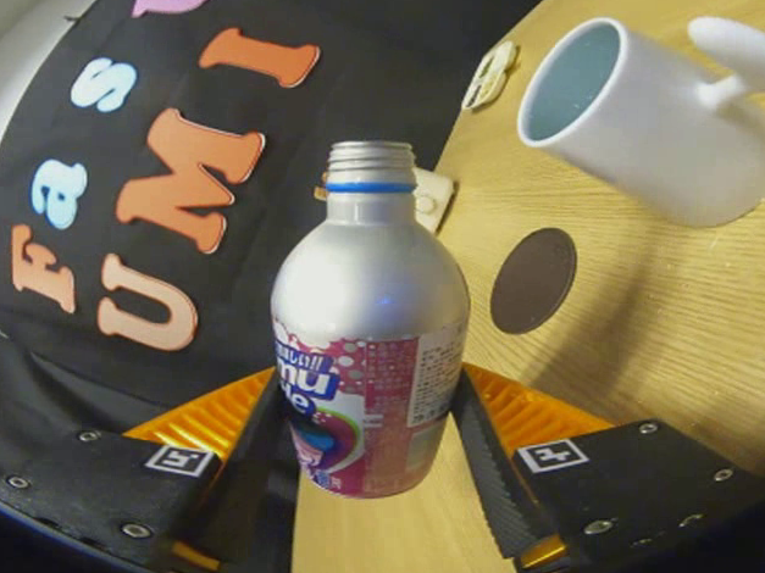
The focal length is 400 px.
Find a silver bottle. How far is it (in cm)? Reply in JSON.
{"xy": [369, 315], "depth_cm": 10.0}
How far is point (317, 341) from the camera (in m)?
0.10
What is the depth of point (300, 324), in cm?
10.6
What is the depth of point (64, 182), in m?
0.72
